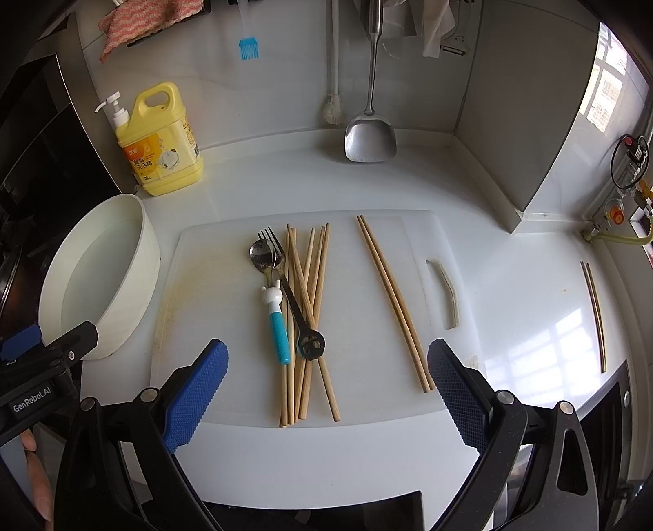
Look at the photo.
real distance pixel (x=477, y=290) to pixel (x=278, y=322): 25.2 centimeters
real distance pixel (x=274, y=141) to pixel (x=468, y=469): 59.7 centimeters
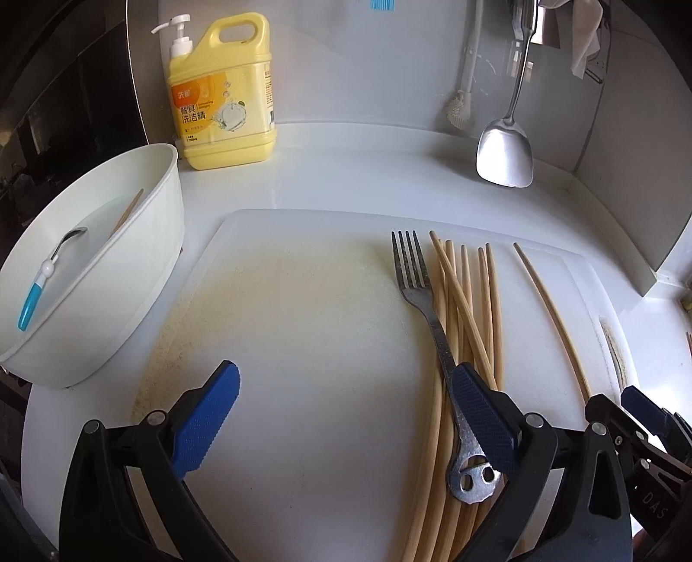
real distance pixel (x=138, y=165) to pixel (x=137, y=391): 26.5 centimeters
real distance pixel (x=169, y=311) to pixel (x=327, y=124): 32.5 centimeters
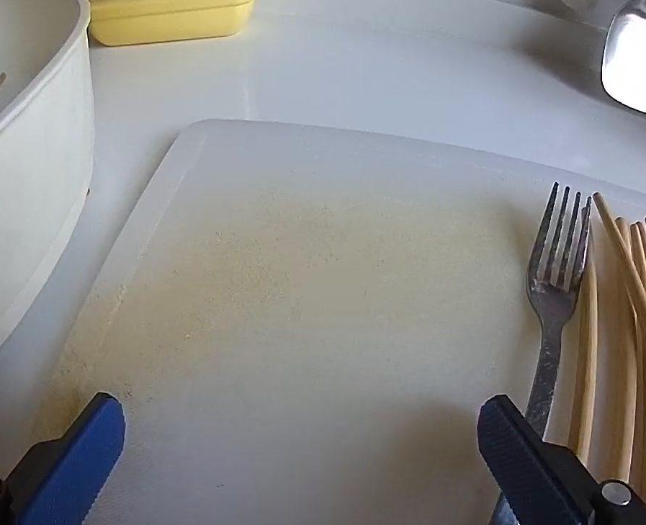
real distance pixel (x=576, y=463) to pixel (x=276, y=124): 18.3 centimeters
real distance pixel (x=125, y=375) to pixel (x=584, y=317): 15.3 centimeters
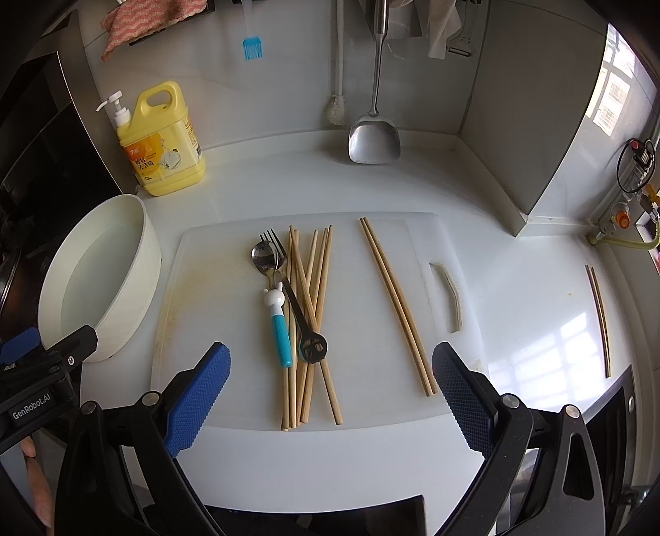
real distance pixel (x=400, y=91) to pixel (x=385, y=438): 54.1 centimeters
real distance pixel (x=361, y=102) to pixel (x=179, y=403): 50.1 centimeters
